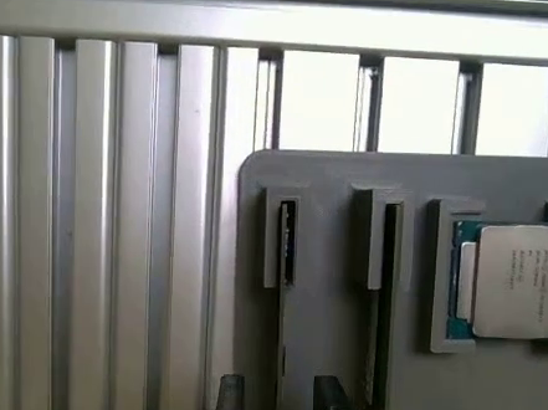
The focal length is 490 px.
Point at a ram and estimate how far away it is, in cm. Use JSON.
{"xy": [287, 247], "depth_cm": 17.2}
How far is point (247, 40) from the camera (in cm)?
19.0
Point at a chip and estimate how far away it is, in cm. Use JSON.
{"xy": [525, 280], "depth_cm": 17.9}
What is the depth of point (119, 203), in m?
0.196
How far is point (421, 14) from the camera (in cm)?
18.9
